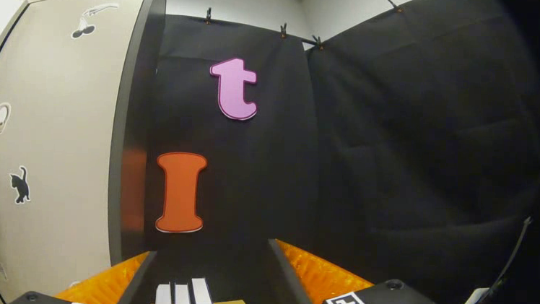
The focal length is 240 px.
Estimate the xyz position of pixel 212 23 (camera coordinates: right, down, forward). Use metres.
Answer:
(-0.212, -0.649, 0.850)

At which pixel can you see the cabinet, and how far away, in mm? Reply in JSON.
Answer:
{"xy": [59, 124], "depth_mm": 194}

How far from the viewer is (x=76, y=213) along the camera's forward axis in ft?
0.644

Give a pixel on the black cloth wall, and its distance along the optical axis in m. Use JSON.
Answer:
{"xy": [391, 160], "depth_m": 0.701}

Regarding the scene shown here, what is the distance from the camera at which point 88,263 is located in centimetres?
19.4

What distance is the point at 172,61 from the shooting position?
73.8 centimetres

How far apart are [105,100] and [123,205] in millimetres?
161

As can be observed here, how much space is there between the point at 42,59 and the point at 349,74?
950mm

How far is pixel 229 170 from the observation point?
75.7cm

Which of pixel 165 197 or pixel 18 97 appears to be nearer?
pixel 18 97

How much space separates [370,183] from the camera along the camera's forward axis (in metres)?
0.744

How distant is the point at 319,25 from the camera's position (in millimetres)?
1486

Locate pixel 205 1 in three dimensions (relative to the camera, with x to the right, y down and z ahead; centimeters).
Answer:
(-33.8, -113.0, 117.0)

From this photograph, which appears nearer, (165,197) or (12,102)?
(12,102)

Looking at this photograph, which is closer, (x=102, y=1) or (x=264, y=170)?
(x=102, y=1)

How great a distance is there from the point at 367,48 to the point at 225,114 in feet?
2.128

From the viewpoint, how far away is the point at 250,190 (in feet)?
2.542

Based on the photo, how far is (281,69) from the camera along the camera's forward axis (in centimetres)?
91.6

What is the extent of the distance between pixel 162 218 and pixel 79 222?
0.449 meters
